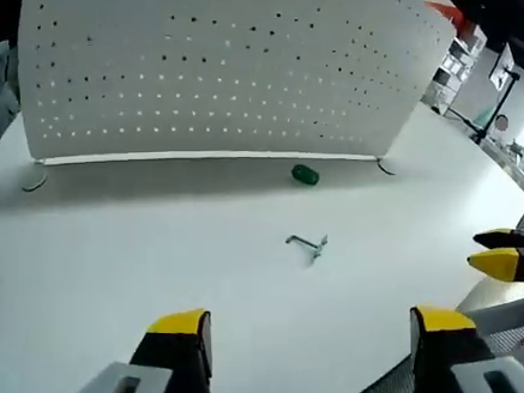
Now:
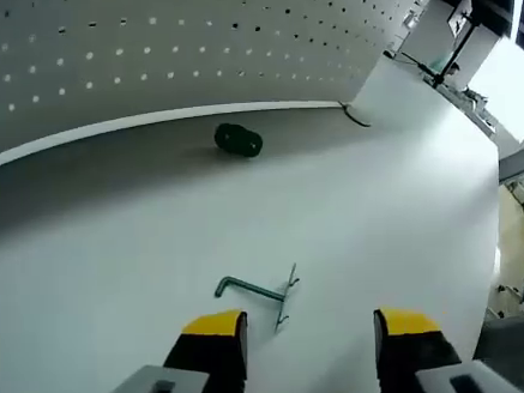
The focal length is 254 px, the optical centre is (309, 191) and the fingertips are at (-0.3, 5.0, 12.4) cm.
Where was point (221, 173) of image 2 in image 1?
[293, 190]
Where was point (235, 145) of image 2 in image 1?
[302, 177]
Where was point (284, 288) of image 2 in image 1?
[319, 244]
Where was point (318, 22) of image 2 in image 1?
[353, 89]
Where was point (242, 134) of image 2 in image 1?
[307, 171]
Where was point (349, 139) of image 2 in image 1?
[378, 182]
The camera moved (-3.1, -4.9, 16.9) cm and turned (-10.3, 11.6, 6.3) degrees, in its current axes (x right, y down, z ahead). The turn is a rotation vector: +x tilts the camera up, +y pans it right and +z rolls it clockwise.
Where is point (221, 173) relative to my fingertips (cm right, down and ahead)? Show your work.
Match in image 1: (293, 190)
Lens distortion: small
With the camera's turn undone = (293, 190) rotated by (10.3, -11.6, -6.3) degrees = (237, 148)
Disparity in y = 148 - 173 = -25 px
Pixels from centre = 148 - 191 = -43 px
Depth = (focal length * move down - pixels from centre * move ahead) / disparity = (254 * (-4.9) - (-43) * 16.9) / (-25) = (-1244.6 - (-726.7)) / (-25) = -517.9 / (-25) = 20.7 cm
Right of the camera ~ -7.6 cm
Down from the camera ~ -1.6 cm
From the fingertips = (right, down, depth) - fingertips = (-7.6, -1.6, 20.7) - (-0.3, 5.0, 12.4) = (-7.3, -6.6, 8.3) cm
Between the fingers? no
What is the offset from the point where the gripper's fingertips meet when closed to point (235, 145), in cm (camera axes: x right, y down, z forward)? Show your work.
Match in image 1: (302, 177)
Lens distortion: too large to triangulate
Depth ~ 21.7 cm
Right of the camera ~ -6.6 cm
Down from the camera ~ -4.1 cm
From the fingertips = (right, down, depth) - fingertips = (-6.6, -4.1, 21.7) - (-0.3, 5.0, 12.4) = (-6.3, -9.1, 9.3) cm
Between the fingers? no
